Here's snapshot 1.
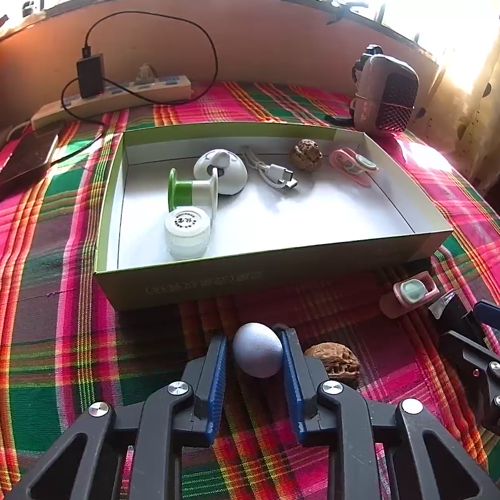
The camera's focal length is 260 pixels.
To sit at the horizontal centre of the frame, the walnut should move left.
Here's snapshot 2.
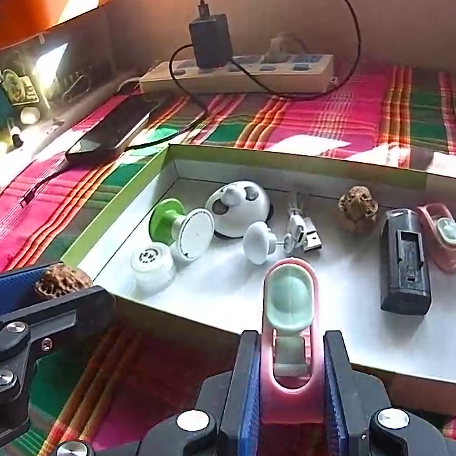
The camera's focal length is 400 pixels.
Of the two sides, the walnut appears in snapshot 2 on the left.
